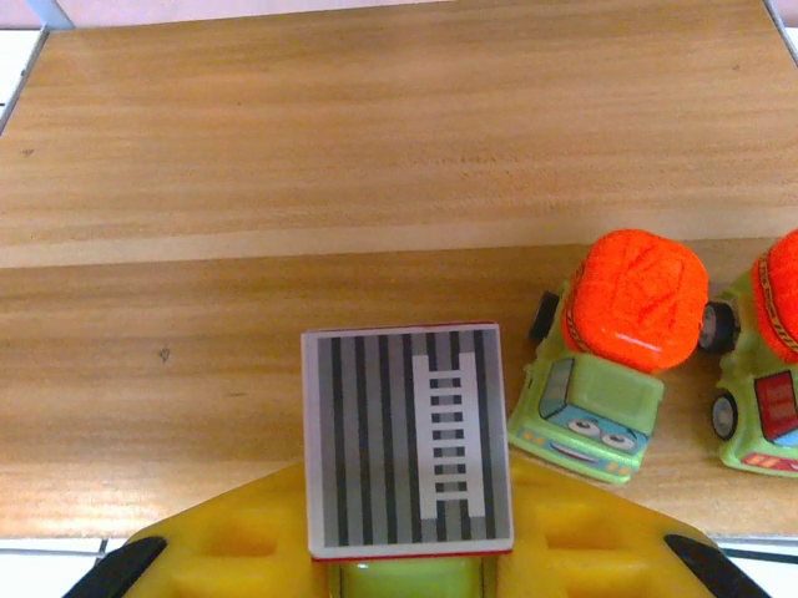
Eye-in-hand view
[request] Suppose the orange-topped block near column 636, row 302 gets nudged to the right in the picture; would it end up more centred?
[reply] no
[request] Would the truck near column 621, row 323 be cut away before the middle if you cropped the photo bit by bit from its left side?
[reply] no
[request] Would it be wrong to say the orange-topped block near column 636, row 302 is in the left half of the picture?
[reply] yes
